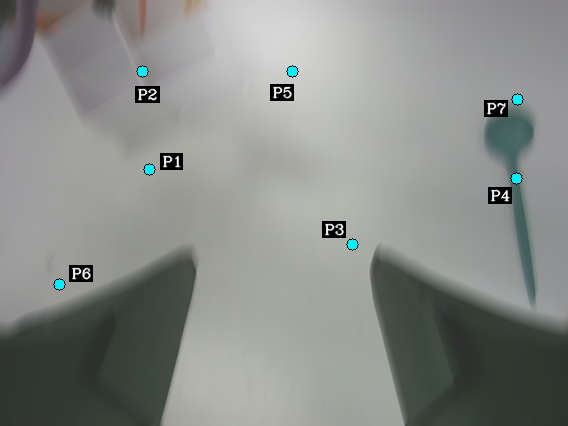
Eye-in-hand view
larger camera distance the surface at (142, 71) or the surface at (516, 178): The surface at (142, 71).
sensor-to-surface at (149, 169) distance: 17.9 inches.
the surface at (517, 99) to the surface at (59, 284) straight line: 22.7 inches.
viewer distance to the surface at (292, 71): 16.6 inches.
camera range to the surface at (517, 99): 13.3 inches.
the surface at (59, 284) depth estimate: 18.0 inches.
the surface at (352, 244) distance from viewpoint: 14.0 inches.
